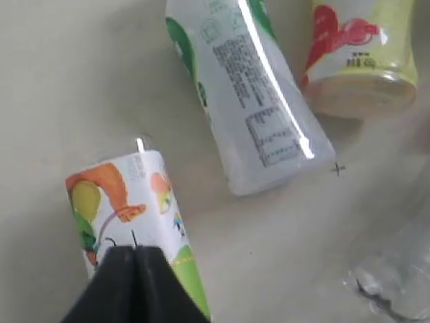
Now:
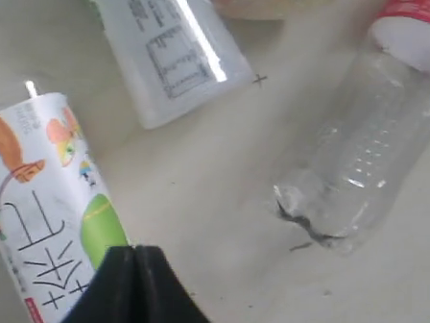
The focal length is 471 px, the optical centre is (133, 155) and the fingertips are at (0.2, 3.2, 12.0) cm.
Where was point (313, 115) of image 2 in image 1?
[389, 206]
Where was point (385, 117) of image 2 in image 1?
out of view
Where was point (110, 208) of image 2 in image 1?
[193, 262]
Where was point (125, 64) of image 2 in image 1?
[221, 137]
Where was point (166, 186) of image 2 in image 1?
[244, 254]
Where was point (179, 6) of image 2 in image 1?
[276, 92]
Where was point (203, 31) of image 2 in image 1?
[296, 115]
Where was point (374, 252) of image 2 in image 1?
out of view
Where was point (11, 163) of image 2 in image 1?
[116, 204]
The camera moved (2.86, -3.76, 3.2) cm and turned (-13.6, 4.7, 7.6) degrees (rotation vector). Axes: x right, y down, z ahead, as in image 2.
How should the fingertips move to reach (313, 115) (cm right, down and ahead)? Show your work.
Same point in image 1: (389, 206)
Lens distortion: small
Without the rotation = (389, 206) rotated by (13.6, -4.7, -7.6) degrees = (340, 63)
Parallax in y = 63 - 115 = -52 px
Pixels from centre = 63 - 155 = -92 px
Depth = (focal length × move down - pixels from centre × move ahead) / parallax = (471 × (-3.76) - (-92) × 3.2) / (-52) = (-1770.96 - (-294.4)) / (-52) = -1476.56 / (-52) = 28.4 cm
Right of the camera = (x - centre x) × depth / focal length = (313 - 133) × 28.4 / 471 = 10.9 cm
Down from the camera = (y - centre y) × depth / focal length = (115 - 155) × 28.4 / 471 = -2.4 cm
From the fingertips = (right, down, depth) - fingertips = (10.9, -2.4, 28.4) - (0.2, 3.2, 12.0) = (10.7, -5.6, 16.4) cm
Is that point where the fingertips would close? no
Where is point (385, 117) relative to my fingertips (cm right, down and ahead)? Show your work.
Same point in image 1: out of view, so can't triangulate
Depth by eye ≈ 28.0 cm
Right of the camera ≈ 14.8 cm
Down from the camera ≈ -2.2 cm
From the fingertips = (right, down, depth) - fingertips = (14.8, -2.2, 28.0) - (0.2, 3.2, 12.0) = (14.6, -5.4, 16.0) cm
Is that point where the fingertips would close? no
